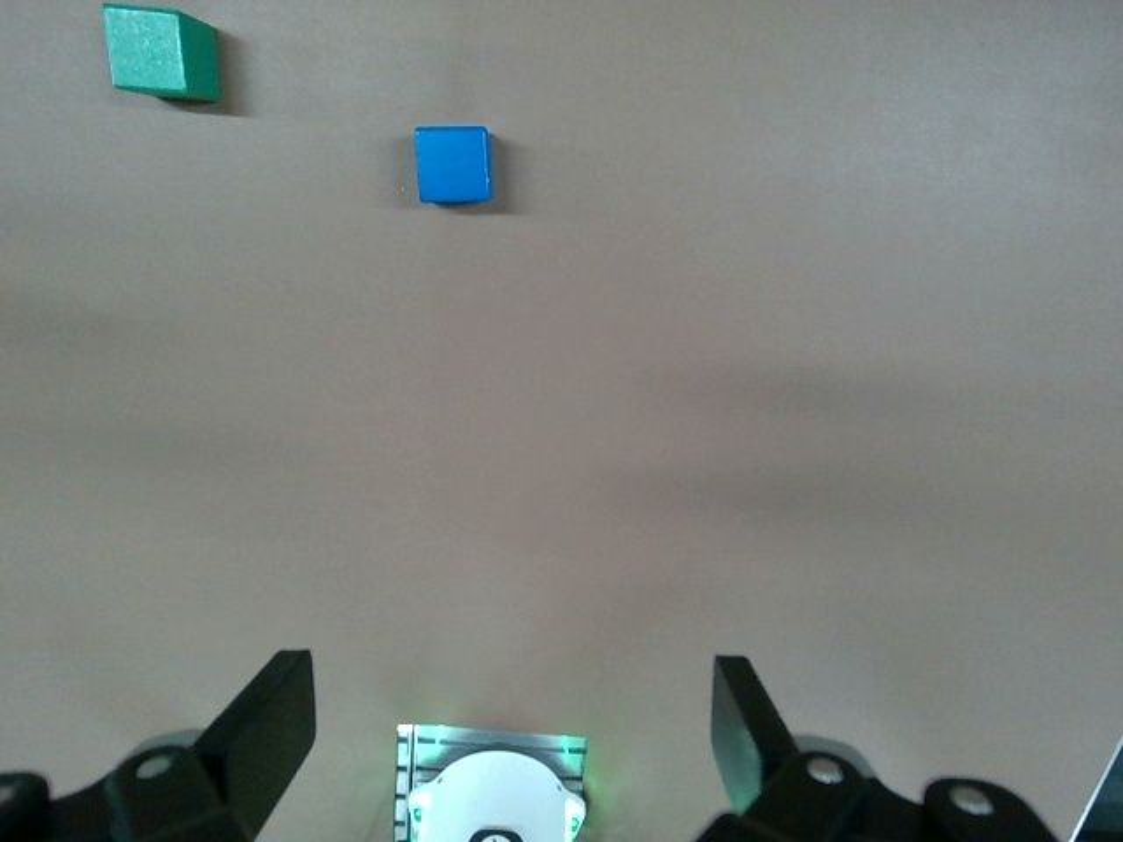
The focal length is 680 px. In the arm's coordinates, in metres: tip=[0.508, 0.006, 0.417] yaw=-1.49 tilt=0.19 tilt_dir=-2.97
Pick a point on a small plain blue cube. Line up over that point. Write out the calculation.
Small plain blue cube: at (453, 153)
Where the gripper would land: (538, 342)
Error right in the picture ≈ -0.054 m
Error up in the picture ≈ 0.143 m
Picture right, in the arm's axes = (cos(yaw), sin(yaw)) = (cos(-1.49), sin(-1.49)) = (0.081, -0.997)
Picture up, in the arm's axes = (-sin(yaw), cos(yaw)) = (0.997, 0.081)
Move = error right × picture right + error up × picture up = -0.054 × (0.081, -0.997) + 0.143 × (0.997, 0.081) = (0.138, 0.065) m
New position = tip + move = (0.508, 0.006) + (0.138, 0.065) = (0.646, 0.071) m
Distance to move = √(0.138² + 0.065²) = 0.153 m
Lined up before the move (within 0.02 m)? 0.153 ≥ 0.02, so no
